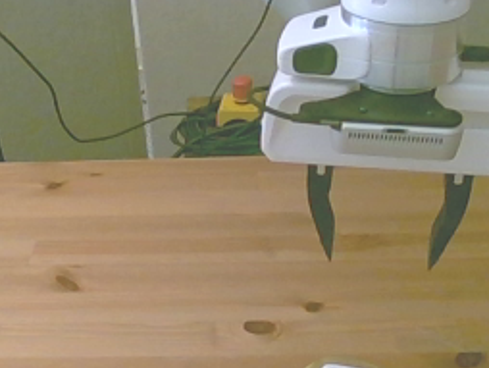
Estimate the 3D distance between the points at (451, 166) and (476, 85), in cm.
6.6
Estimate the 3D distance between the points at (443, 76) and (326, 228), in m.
0.168
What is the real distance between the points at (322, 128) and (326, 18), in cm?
8.1
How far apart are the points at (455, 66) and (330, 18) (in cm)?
9.9
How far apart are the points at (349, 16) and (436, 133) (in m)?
0.111
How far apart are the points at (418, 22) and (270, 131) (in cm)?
14.1
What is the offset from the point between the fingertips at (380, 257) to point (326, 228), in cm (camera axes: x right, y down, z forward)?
-4.9, -2.5, -1.9
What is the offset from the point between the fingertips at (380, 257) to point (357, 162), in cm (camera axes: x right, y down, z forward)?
-3.1, -7.6, -6.7
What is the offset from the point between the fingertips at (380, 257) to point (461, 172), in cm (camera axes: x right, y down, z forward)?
4.7, -6.8, -7.2
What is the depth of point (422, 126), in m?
0.557
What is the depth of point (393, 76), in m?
0.513
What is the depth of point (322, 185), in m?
0.609
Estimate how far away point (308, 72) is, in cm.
53.4
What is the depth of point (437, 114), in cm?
55.2
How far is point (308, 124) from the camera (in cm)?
57.3
